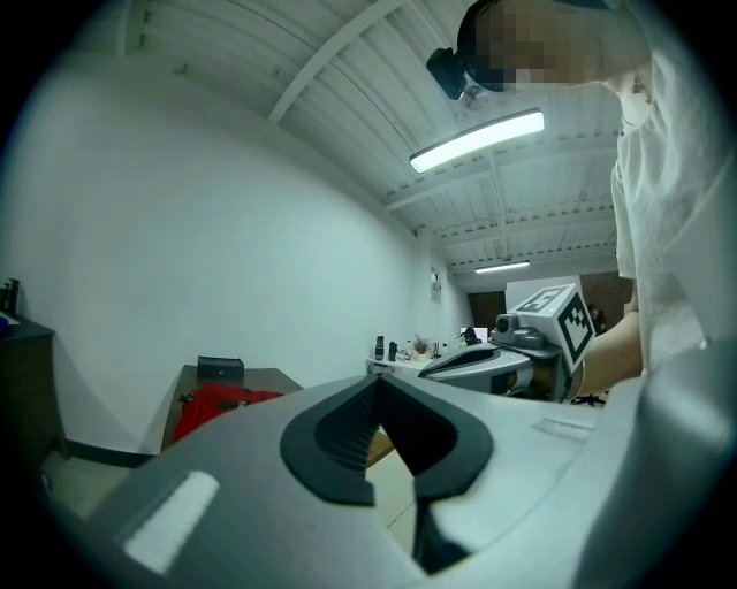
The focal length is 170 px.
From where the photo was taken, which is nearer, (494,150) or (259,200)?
(259,200)

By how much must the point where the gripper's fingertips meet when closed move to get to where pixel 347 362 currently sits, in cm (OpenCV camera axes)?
(-23.3, 59.6, 142.5)

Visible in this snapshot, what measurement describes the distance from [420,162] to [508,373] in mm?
1649

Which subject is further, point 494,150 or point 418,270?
point 418,270

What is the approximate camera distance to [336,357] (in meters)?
1.450

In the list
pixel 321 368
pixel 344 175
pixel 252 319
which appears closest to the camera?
pixel 252 319

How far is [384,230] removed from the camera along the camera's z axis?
7.061ft

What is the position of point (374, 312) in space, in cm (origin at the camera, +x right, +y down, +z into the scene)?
(3.7, 21.2, 188.7)

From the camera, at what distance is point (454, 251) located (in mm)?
3709

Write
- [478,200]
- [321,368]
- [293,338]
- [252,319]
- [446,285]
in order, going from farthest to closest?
[446,285] → [478,200] → [321,368] → [293,338] → [252,319]

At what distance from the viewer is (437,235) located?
10.236 feet

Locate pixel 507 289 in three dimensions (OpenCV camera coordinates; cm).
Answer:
(410.1, -11.3, 447.8)

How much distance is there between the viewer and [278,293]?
111.0cm

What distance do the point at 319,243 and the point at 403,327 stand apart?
1.560 meters

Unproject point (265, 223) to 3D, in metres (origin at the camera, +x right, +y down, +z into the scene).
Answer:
(-0.735, -0.482, 1.050)

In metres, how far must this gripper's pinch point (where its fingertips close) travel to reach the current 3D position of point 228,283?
1.150

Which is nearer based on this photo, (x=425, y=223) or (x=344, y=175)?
(x=344, y=175)

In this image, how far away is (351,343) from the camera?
1.598 meters

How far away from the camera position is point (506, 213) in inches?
86.62

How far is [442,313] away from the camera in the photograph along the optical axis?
2.940 m

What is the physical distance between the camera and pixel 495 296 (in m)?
4.796

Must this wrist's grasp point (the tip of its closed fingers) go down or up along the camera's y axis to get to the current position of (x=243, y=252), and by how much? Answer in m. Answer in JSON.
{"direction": "up", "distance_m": 0.310}

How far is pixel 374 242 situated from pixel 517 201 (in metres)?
2.223

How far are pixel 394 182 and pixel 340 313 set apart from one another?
5.677 ft

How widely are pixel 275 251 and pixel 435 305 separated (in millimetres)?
2404

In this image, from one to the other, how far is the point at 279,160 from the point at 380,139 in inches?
38.57

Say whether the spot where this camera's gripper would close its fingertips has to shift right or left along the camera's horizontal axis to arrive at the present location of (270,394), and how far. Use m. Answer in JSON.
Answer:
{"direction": "left", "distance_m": 0.296}
